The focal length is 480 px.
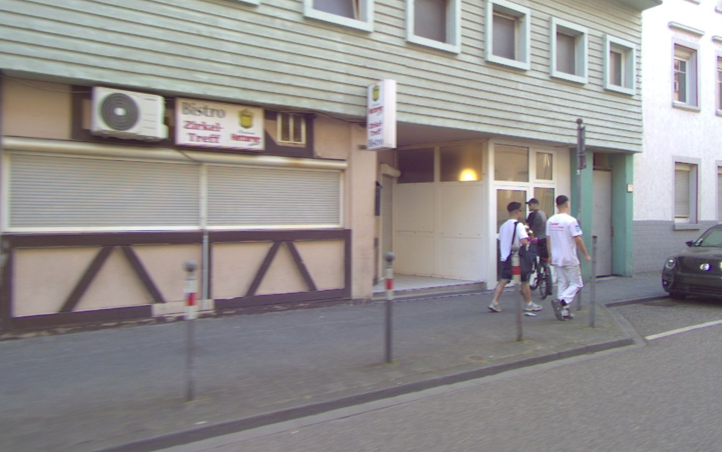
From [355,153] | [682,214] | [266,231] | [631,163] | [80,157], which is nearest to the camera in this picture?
[80,157]

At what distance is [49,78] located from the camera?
18.1ft

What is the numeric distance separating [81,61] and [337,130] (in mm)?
3663

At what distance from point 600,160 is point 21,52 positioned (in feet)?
39.9

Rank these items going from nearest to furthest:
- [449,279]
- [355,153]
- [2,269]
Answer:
[2,269] → [355,153] → [449,279]

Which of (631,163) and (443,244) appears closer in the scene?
(443,244)

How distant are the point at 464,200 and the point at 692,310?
4.28 meters

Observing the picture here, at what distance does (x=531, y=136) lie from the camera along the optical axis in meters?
9.75

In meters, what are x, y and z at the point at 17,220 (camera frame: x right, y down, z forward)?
(-3.99, -0.06, 5.53)

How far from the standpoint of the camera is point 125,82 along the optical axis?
572 centimetres

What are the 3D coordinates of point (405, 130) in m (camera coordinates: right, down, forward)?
(0.84, -1.75, 9.09)

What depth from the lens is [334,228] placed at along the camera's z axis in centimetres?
765

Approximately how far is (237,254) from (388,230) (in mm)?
4803

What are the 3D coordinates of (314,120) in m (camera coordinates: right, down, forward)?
(-0.74, -1.61, 7.48)

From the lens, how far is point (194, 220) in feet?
21.7

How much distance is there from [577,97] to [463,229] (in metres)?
3.88

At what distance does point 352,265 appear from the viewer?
7871 mm

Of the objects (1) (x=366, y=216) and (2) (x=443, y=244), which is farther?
(2) (x=443, y=244)

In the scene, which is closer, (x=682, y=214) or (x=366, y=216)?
(x=366, y=216)

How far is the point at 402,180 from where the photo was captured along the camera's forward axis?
35.7ft

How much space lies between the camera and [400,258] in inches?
432

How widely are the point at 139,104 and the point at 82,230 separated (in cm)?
165

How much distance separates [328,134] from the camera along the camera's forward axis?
7.60 metres
